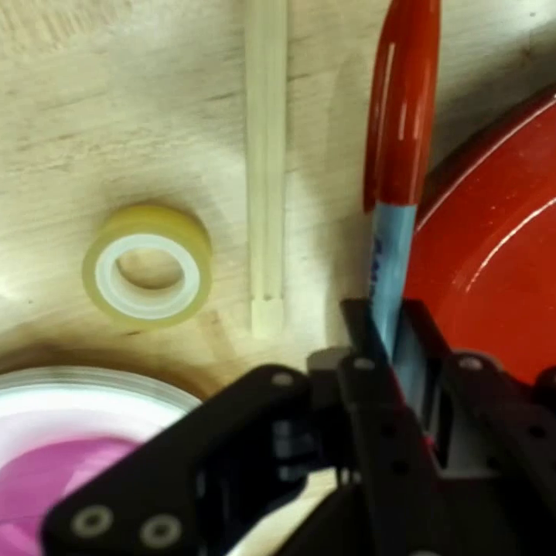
[request] Which way should the camera turn, left or right, for the yellowish tape roll to still be visible after whatever is at the centre of the current view has left the frame?
[reply] left
[request] Which side, left or right, should the arm veer to deliberately nudge the yellowish tape roll?
[reply] left
